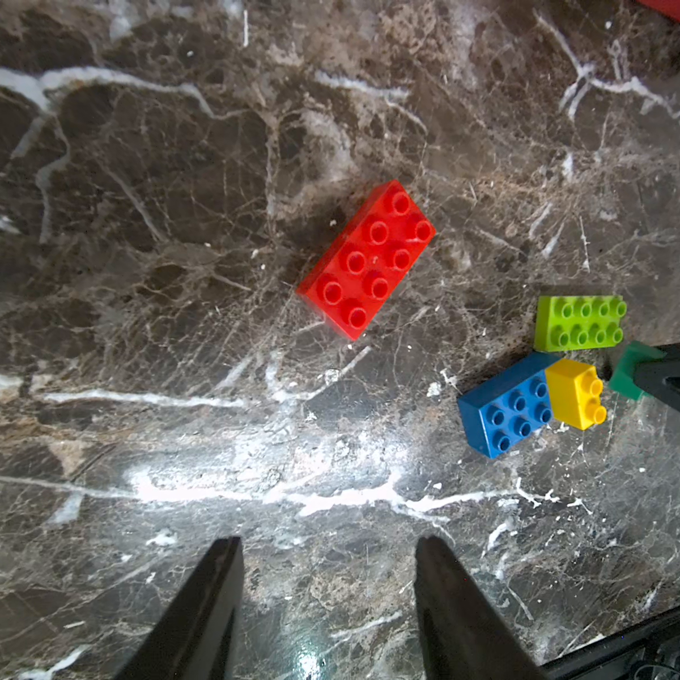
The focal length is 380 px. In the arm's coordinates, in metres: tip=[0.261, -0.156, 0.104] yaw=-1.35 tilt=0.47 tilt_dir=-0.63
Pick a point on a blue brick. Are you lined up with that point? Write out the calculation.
Blue brick: at (508, 407)
Going straight down, the gripper lands at: (256, 420)
Error right in the image ≈ 0.137 m
Error up in the image ≈ -0.004 m
Image right, in the arm's axes = (cos(yaw), sin(yaw)) = (cos(-1.35), sin(-1.35)) = (0.219, -0.976)
Image up, in the arm's axes = (-sin(yaw), cos(yaw)) = (0.976, 0.219)
Move = error right × image right + error up × image up = 0.137 × (0.219, -0.976) + (-0.004) × (0.976, 0.219) = (0.026, -0.135) m
Target = tip + move = (0.261, -0.156) + (0.026, -0.135) = (0.287, -0.291) m
Length of the move = √(0.026² + (-0.135)²) = 0.137 m
Lined up (within 0.02 m)? 0.137 ≥ 0.02, so no
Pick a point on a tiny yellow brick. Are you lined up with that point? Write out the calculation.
Tiny yellow brick: at (576, 386)
Going straight down, the gripper lands at: (256, 420)
Error right in the image ≈ 0.166 m
Error up in the image ≈ 0.009 m
Image right, in the arm's axes = (cos(yaw), sin(yaw)) = (cos(-1.35), sin(-1.35)) = (0.219, -0.976)
Image up, in the arm's axes = (-sin(yaw), cos(yaw)) = (0.976, 0.219)
Move = error right × image right + error up × image up = 0.166 × (0.219, -0.976) + 0.009 × (0.976, 0.219) = (0.045, -0.160) m
Target = tip + move = (0.261, -0.156) + (0.045, -0.160) = (0.306, -0.316) m
Length of the move = √(0.045² + (-0.160)²) = 0.166 m
Lined up (within 0.02 m)? 0.166 ≥ 0.02, so no
